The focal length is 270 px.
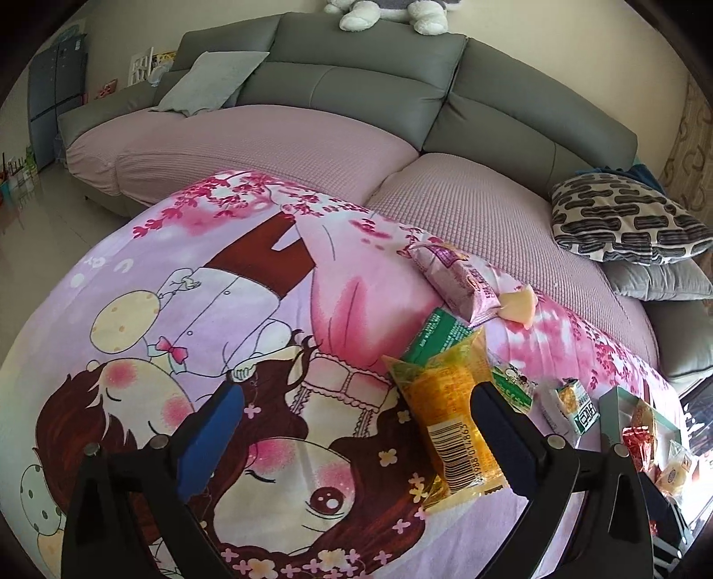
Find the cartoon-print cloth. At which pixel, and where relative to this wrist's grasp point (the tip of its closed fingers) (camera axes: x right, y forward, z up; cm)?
[268, 321], offset (-6.3, 6.0, 2.4)

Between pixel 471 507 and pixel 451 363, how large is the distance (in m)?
0.11

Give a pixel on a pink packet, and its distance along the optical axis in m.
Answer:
(459, 281), 0.235 m

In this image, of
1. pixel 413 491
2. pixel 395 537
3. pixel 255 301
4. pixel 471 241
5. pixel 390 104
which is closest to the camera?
pixel 395 537

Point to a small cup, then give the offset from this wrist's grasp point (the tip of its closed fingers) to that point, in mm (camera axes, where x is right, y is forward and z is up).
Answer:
[519,305], offset (169, 114, 36)

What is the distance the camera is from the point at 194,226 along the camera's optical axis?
0.24 m

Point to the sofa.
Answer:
(312,147)

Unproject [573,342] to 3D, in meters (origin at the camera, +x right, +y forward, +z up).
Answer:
(0.270, 0.258, -0.044)

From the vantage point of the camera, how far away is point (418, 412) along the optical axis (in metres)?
0.14

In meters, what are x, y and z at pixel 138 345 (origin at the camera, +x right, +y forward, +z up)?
(-0.154, 0.148, -0.028)

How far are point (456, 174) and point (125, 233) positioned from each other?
2.016 ft

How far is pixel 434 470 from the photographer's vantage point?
0.15 meters

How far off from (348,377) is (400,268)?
130 millimetres

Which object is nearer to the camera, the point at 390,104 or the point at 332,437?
the point at 332,437

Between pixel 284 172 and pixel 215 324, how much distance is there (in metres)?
0.33

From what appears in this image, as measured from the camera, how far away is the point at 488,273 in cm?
30.7

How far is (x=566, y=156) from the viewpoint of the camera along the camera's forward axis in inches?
23.05

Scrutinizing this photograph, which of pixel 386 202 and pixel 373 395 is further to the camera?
pixel 386 202

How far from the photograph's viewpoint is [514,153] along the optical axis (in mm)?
638

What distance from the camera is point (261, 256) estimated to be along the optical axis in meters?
0.23

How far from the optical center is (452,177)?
1.678ft

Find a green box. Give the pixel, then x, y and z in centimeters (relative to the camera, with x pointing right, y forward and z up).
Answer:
[435, 332], at (6.0, 20.1, -1.9)

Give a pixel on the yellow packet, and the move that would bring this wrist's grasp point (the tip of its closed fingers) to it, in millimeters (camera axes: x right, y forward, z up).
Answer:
[450,419], offset (49, -4, -23)
